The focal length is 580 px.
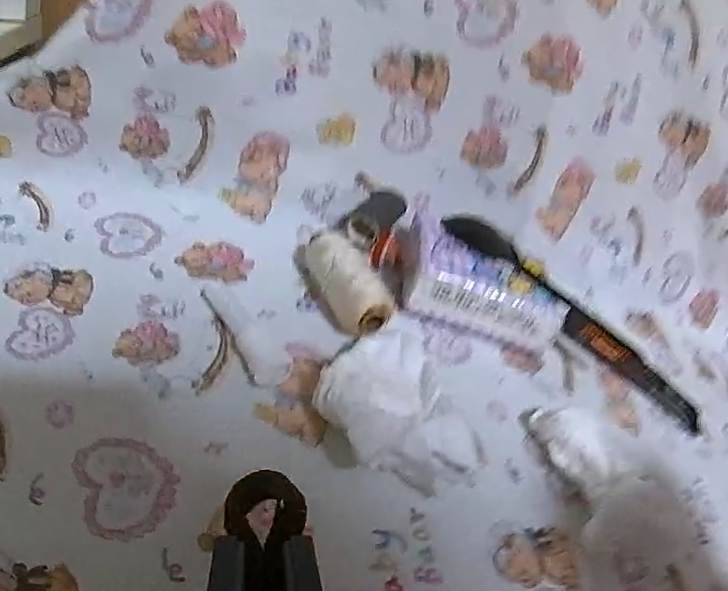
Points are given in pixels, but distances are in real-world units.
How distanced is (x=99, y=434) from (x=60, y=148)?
15.4cm

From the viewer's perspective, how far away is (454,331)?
0.860 feet

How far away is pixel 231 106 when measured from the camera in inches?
9.84

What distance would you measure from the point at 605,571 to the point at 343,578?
0.348 feet

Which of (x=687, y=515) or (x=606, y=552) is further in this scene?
(x=687, y=515)

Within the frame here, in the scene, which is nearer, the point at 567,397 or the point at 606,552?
the point at 606,552

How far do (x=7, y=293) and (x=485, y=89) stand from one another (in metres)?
0.236

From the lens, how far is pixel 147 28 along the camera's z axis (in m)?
0.214

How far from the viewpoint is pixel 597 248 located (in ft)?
1.070

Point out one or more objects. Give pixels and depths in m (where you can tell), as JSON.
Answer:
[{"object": "dark brown hair tie", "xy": [263, 505]}, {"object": "bear-print tablecloth", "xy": [112, 268], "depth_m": 0.224}]

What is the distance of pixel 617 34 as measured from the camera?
0.840ft

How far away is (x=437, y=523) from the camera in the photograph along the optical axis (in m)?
0.178

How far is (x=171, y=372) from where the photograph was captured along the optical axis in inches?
7.54

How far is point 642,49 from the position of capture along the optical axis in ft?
0.860

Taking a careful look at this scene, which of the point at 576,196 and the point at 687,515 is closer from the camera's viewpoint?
the point at 687,515

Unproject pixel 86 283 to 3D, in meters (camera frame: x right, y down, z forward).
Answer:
(-0.110, -0.008, 0.212)

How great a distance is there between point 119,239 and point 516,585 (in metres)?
0.214

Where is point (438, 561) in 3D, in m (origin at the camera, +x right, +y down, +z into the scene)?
(0.026, 0.082, 0.167)
